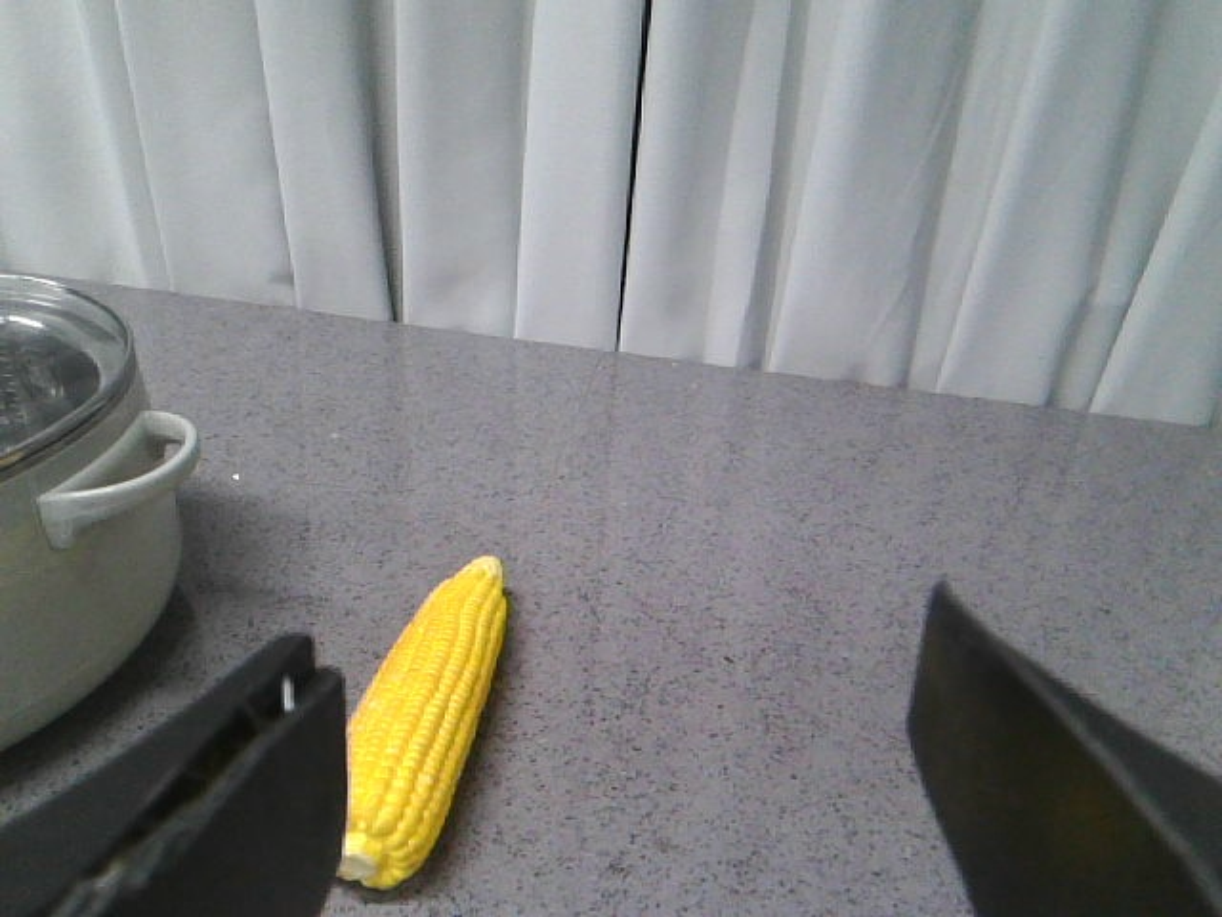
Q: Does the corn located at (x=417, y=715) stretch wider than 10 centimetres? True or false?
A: False
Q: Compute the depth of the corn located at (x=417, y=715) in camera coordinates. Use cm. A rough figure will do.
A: Roughly 38 centimetres
